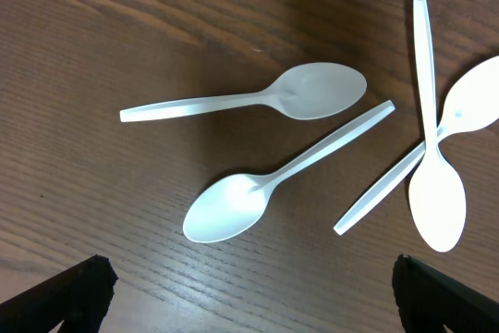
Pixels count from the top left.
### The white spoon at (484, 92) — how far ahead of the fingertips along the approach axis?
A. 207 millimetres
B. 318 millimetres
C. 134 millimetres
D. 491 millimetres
C

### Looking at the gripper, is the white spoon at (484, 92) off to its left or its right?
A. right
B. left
A

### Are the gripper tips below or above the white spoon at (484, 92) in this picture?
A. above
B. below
B

